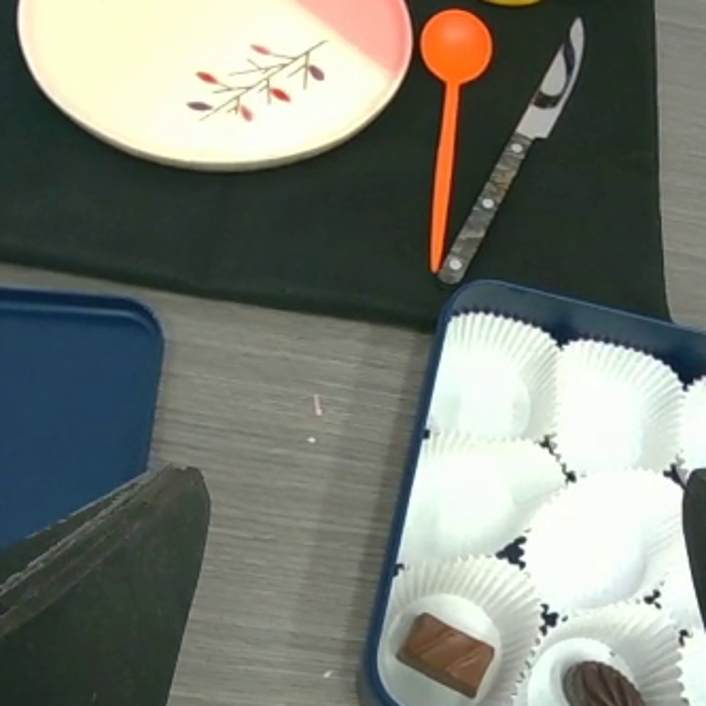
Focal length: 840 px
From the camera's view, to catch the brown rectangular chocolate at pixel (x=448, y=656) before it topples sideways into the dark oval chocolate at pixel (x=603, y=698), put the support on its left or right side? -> Right
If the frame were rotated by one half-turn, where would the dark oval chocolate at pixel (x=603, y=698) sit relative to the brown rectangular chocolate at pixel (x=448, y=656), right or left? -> Left
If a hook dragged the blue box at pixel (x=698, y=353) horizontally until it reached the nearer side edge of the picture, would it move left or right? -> Right
